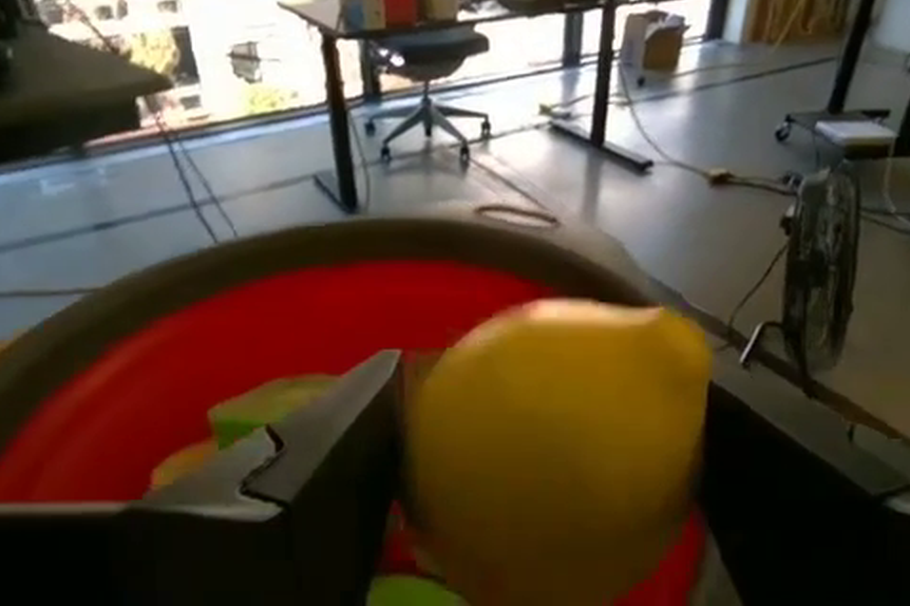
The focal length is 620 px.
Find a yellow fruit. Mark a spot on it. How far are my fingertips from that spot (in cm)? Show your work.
Where the fingertips would meet: at (548, 368), depth ≈ 10.9 cm
Yellow fruit: at (553, 420), depth ≈ 7.7 cm
Forward = object depth − fingertip depth = 7.7 − 10.9 = -3.2 cm
Right of the fingertips ≈ -0.2 cm
Down from the fingertips ≈ 0.1 cm
Straight-line distance = √(forward² + right² + down²) = √((-3.2)² + (-0.2)² + 0.1²) = 3.2 cm
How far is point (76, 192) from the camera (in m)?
2.75
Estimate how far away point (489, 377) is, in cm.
8.2
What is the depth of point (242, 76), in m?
3.28
